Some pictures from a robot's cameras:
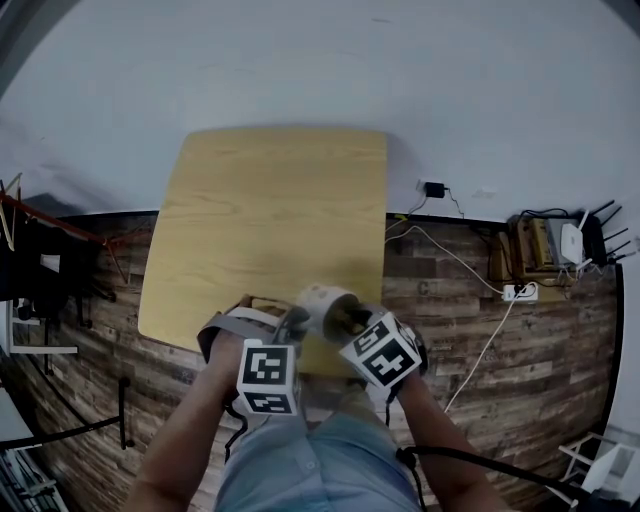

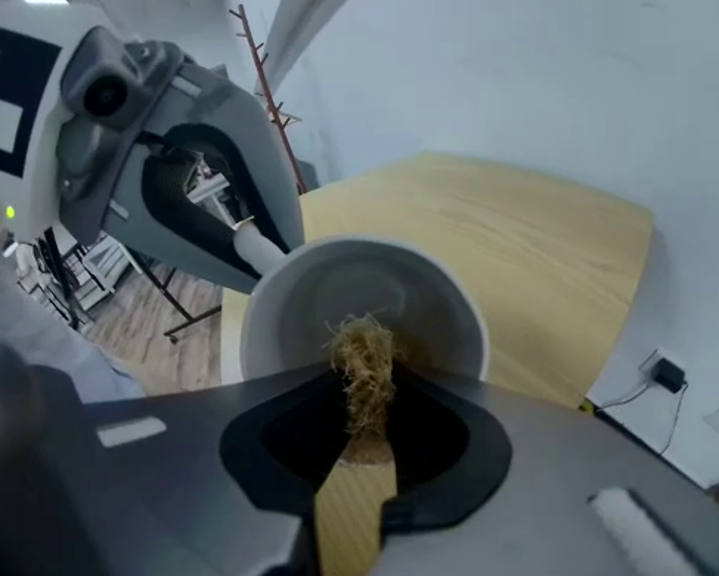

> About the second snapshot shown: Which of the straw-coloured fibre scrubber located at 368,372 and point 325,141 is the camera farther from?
point 325,141
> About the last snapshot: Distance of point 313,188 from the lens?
roughly 211.3 cm
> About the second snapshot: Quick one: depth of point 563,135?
roughly 25.3 cm
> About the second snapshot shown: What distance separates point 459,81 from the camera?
roughly 35.1 cm
